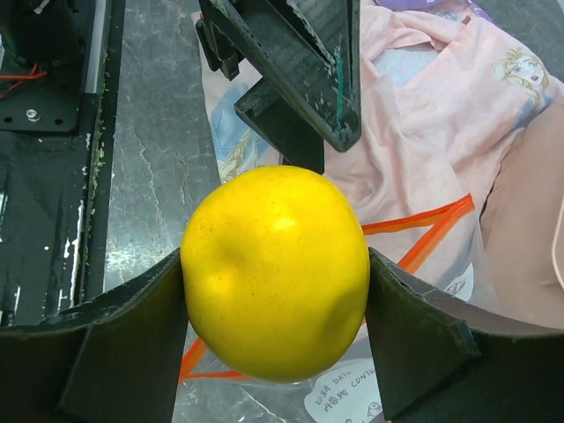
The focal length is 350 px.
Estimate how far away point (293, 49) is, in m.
0.139
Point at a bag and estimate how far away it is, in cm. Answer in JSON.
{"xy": [344, 394], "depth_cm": 28.5}
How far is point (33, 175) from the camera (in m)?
0.298
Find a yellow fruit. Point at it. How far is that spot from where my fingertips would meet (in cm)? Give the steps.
Where the fingertips would meet: pixel (277, 251), depth ≈ 14.9 cm
Yellow fruit: pixel (275, 251), depth ≈ 10.8 cm
Ahead = object depth − fingertip depth = 10.8 − 14.9 = -4.1 cm
Right of the fingertips ≈ 0.0 cm
Down from the fingertips ≈ -0.5 cm
Total distance = √(ahead² + right² + down²) = √((-4.1)² + 0.0² + (-0.5)²) = 4.1 cm
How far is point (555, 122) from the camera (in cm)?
32.3
